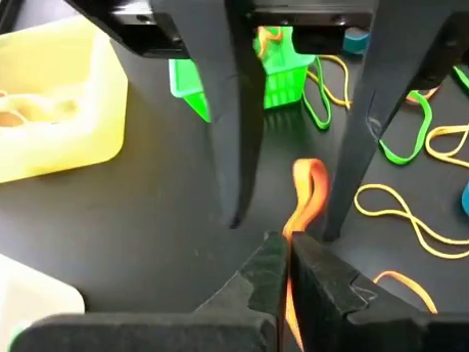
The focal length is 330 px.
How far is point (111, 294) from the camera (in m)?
0.25
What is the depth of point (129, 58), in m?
0.36
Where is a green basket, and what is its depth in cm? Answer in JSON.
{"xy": [286, 90], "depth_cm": 27.6}
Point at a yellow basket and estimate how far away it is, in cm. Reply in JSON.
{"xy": [52, 60], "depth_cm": 33.2}
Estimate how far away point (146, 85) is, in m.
0.34
